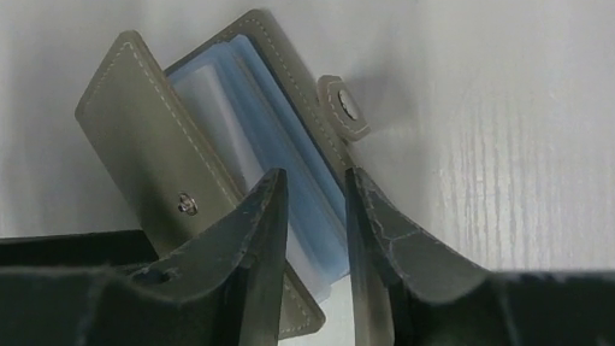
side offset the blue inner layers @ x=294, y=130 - left: 7 mm
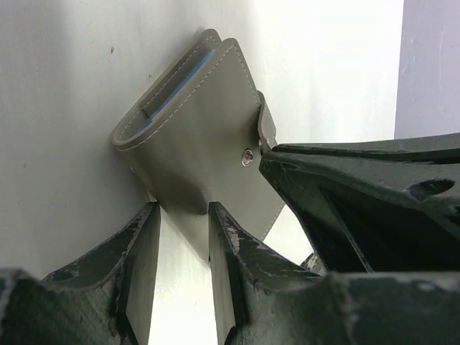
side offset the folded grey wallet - right: 9 mm
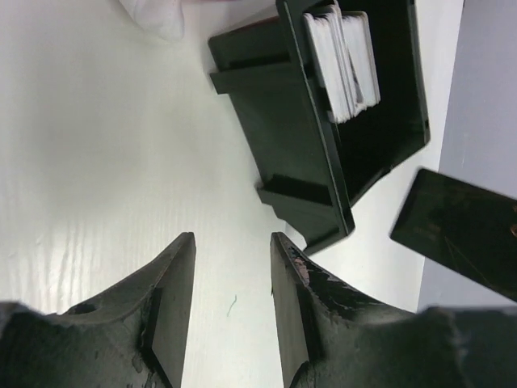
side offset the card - right: 141 mm
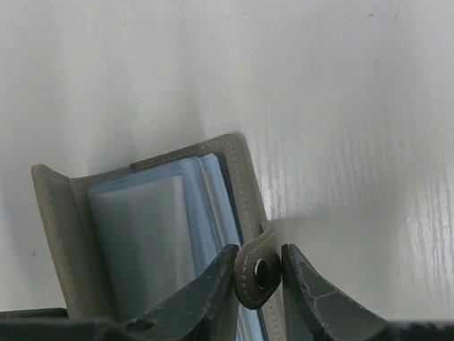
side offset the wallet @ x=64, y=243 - left: 81 mm
